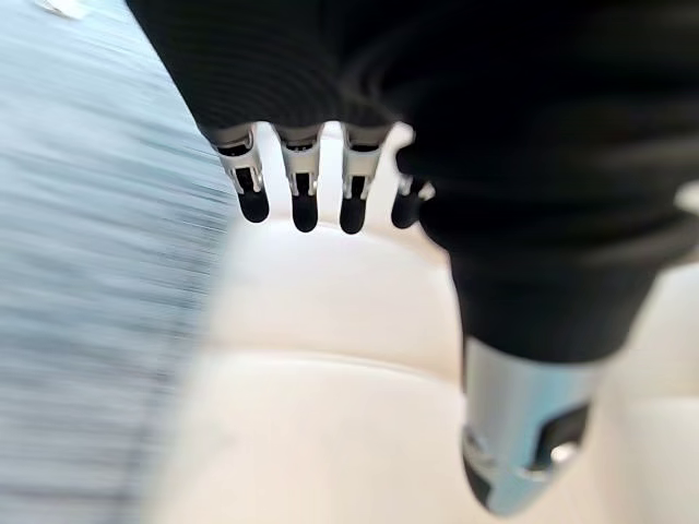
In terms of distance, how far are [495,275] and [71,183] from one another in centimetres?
79.0

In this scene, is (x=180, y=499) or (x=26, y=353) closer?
(x=180, y=499)

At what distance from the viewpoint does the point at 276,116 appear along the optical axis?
8.7 cm

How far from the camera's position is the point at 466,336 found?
0.08 m

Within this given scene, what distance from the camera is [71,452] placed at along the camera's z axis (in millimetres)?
456

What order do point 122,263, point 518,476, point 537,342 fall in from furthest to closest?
point 122,263
point 518,476
point 537,342

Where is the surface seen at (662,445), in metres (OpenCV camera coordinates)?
(0.386, 0.208, 0.429)

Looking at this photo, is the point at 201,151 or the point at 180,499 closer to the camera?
the point at 180,499

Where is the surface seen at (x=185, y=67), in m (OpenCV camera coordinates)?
(-0.036, -0.045, 0.072)

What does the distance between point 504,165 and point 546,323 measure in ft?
0.10

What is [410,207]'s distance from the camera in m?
0.18

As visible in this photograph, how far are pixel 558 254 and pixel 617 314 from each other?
19 millimetres

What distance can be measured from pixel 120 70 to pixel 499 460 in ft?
3.44

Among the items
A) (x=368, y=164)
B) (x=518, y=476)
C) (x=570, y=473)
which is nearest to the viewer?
(x=518, y=476)

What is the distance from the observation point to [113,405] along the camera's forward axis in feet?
1.63

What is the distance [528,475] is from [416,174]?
85 millimetres

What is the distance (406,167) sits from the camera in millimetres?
68

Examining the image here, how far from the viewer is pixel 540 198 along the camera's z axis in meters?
0.05

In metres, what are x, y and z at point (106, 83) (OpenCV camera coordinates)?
(-0.550, -0.436, 0.747)

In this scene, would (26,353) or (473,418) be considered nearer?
(473,418)

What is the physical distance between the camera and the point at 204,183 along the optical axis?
73.9cm

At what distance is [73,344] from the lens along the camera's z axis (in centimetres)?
50.8

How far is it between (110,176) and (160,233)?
0.15 metres
